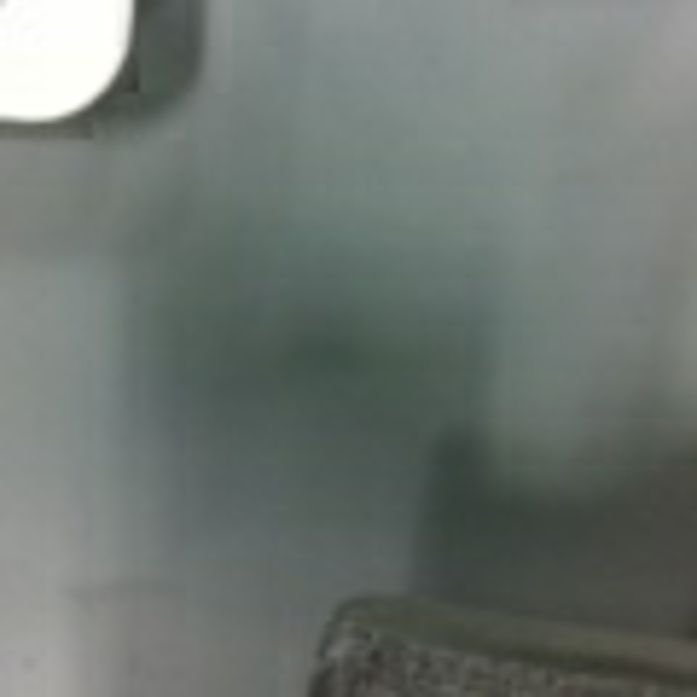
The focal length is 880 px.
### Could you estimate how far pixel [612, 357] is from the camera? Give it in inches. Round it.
8 in.

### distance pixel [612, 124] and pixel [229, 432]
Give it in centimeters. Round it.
11 cm.

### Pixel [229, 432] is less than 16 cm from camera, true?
No.

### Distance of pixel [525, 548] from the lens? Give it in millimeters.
218 mm.

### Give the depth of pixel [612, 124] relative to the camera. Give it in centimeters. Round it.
20 cm.

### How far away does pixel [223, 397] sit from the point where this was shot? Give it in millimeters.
207 mm.

